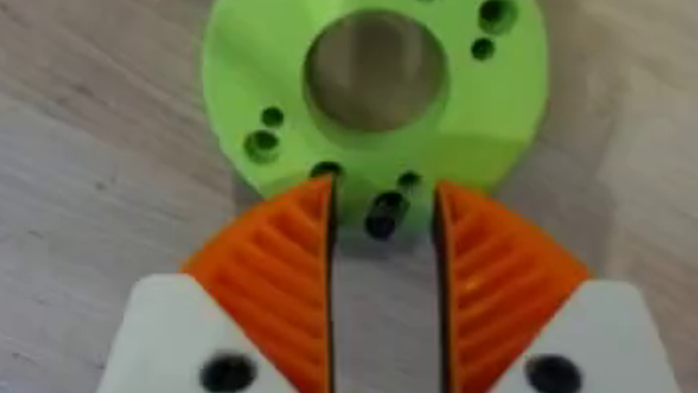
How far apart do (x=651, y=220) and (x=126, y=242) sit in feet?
0.54

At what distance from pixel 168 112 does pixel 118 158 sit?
22 mm

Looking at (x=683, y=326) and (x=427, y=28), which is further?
(x=683, y=326)

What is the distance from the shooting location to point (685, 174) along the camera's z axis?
0.22 metres

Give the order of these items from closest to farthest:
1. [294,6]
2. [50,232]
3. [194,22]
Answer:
[294,6] → [194,22] → [50,232]

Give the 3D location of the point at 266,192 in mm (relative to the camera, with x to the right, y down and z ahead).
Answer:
(-24, -1, 211)

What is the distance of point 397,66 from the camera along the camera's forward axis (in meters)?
0.21

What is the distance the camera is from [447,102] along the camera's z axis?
195 millimetres

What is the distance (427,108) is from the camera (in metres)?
0.21

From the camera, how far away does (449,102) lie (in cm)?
19.4

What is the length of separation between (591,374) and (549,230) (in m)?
0.11

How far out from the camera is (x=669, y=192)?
0.23 metres

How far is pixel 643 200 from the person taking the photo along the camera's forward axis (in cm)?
22.6

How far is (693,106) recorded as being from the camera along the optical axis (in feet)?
0.70

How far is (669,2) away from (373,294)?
12.5 cm

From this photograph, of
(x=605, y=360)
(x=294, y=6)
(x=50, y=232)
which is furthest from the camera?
(x=50, y=232)

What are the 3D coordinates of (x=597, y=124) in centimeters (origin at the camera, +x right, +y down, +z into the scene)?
(7.5, -2.2, 21.7)

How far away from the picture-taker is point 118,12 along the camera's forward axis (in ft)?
0.68

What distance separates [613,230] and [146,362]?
15.7cm

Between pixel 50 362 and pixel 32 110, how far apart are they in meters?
0.09

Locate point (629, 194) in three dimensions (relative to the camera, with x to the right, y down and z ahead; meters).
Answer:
(0.087, -0.001, 0.225)

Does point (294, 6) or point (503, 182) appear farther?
point (503, 182)

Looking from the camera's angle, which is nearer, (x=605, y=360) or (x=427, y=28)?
(x=605, y=360)
